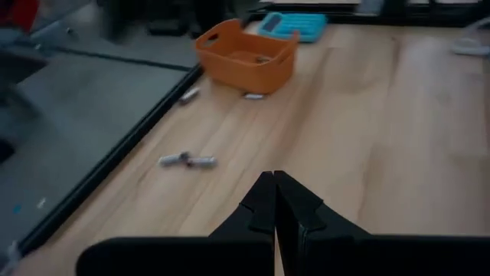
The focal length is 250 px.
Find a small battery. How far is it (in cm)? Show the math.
Position in the image: (187, 96)
Edge pixels: (180, 102), (199, 88)
Size in the image = sqrt((199 - 180)**2 + (102 - 88)**2) = 24 px
Real size ~ 5.1 cm
Depth = focal length * real size / size in the image = 250 * 5.1 / 24 = 53.1 cm
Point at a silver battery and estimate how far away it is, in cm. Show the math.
Position in the image: (203, 162)
Edge pixels: (186, 162), (217, 162)
Size in the image = 217 - 186 = 31 px
Real size ~ 5.2 cm
Depth = focal length * real size / size in the image = 250 * 5.2 / 31 = 41.9 cm
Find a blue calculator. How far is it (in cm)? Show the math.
Position in the image: (279, 24)
Edge pixels: (260, 26), (323, 28)
Size in the image = sqrt((323 - 260)**2 + (28 - 26)**2) = 63 px
Real size ~ 15.6 cm
Depth = focal length * real size / size in the image = 250 * 15.6 / 63 = 61.9 cm
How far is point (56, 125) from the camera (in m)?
2.018
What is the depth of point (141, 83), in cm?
221.0
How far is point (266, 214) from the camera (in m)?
0.068
